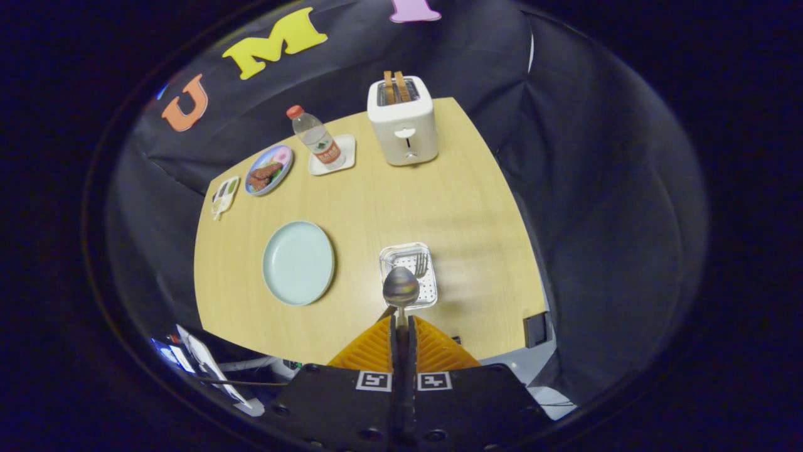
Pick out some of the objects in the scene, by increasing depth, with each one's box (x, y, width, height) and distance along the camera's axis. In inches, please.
white toaster: [367, 76, 71, 90], 12.7 in
plastic bottle: [286, 105, 59, 65], 13.0 in
light green plate: [262, 221, 72, 85], 15.8 in
brown meat: [250, 162, 32, 18], 19.1 in
small white tray: [308, 134, 48, 42], 20.0 in
blue plate: [243, 145, 51, 51], 20.7 in

